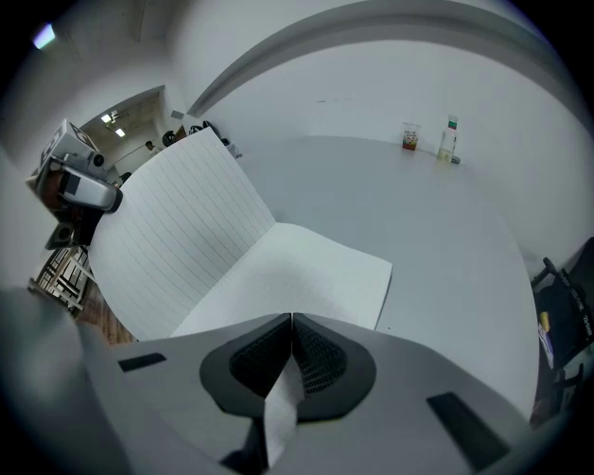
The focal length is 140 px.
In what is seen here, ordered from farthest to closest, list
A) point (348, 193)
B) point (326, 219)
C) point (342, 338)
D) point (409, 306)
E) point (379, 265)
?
point (348, 193), point (326, 219), point (379, 265), point (409, 306), point (342, 338)

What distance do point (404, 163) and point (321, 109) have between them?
70.0cm

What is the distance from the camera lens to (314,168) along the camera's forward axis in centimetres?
36.2

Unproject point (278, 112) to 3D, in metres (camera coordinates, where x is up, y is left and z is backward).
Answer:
(0.969, 0.137, -0.912)

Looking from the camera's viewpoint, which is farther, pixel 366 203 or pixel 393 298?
pixel 366 203

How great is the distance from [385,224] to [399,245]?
0.04 meters

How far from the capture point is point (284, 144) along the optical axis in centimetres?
73.5

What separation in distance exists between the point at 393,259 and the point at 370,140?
79.6 centimetres

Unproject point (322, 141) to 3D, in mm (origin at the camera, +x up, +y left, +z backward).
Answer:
(511, -134, -685)

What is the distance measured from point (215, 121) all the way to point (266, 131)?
1020 mm

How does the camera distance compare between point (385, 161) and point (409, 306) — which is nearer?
point (409, 306)

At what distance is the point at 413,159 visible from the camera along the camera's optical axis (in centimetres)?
40.1

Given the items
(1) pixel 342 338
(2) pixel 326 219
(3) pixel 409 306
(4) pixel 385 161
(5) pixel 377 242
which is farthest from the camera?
(4) pixel 385 161

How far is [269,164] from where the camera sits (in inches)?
17.91

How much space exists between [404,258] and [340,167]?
296 millimetres

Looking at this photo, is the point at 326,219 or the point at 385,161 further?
the point at 385,161

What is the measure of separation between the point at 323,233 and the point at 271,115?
50.19 inches

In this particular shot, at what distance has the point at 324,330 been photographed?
0.07 metres

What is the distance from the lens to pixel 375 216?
19.5cm

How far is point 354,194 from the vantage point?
0.806 ft

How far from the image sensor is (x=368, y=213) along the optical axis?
20.2 cm

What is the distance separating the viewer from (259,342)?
6.7 centimetres

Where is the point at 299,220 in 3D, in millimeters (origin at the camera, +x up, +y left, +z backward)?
(24, -3, -208)
